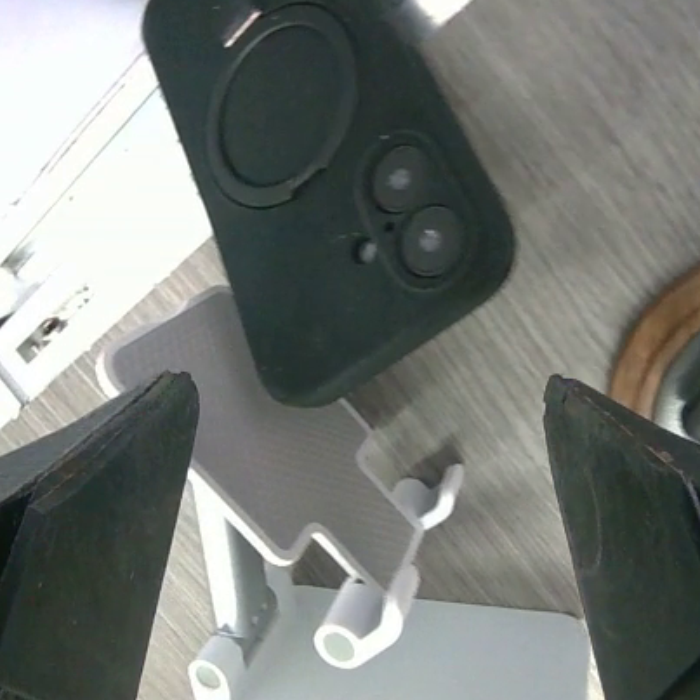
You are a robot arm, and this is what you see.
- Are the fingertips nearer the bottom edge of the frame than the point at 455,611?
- No
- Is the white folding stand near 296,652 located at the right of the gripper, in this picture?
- No
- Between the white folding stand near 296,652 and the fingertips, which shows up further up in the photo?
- The fingertips
